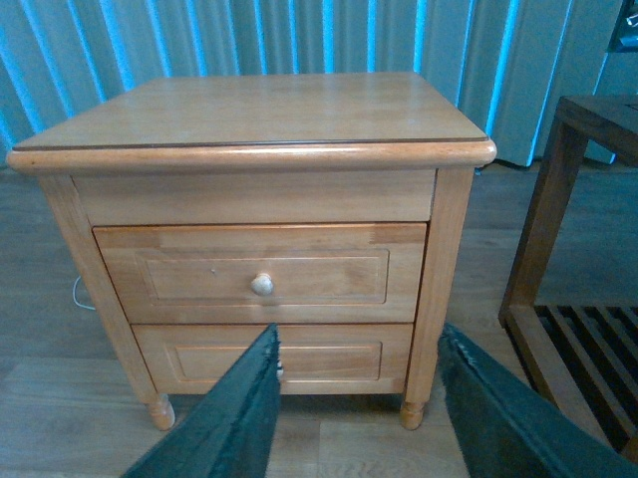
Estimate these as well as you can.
The picture puts the dark slatted rack near column 520, row 316 at a depth of 78.8cm.
In the depth comparison of the spot at column 420, row 352 and the spot at column 93, row 217, the closer one is the spot at column 93, row 217.
From where the picture was taken, the spot at column 201, row 272 is about 46.5cm away.
From the lens, the spot at column 333, row 409 is about 68.7cm away.
Measured in 3D, the distance from the spot at column 433, row 305 to the spot at column 333, row 409 is 31.4cm.
The camera sees the spot at column 433, row 305 at a depth of 48.8cm.
The z-distance from the camera to the spot at column 303, row 24 is 134.1cm.
